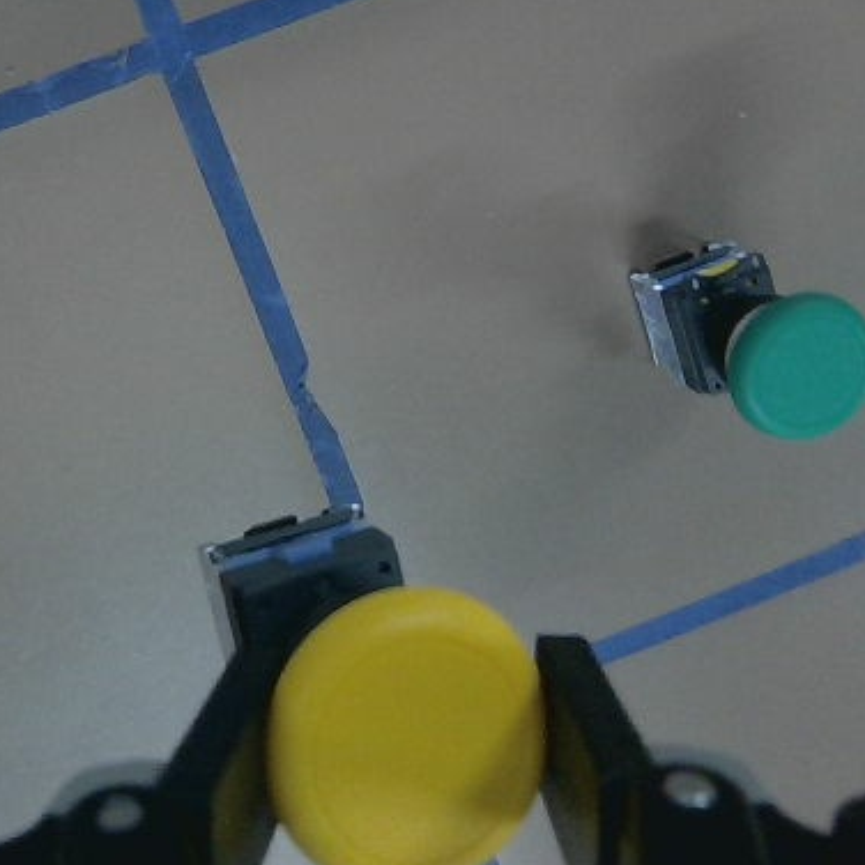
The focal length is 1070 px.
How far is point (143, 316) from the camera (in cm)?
32.7
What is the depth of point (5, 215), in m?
0.32
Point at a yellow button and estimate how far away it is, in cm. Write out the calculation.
Location: (406, 705)
Edge pixels: (270, 730), (544, 730)
Span in the image = 544 − 270 = 274 px
Physical span ≈ 3.6 cm
Depth = focal length × physical span ÷ span in the image = 1070 × 3.6 ÷ 274 = 14.1 cm
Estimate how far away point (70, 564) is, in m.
0.34
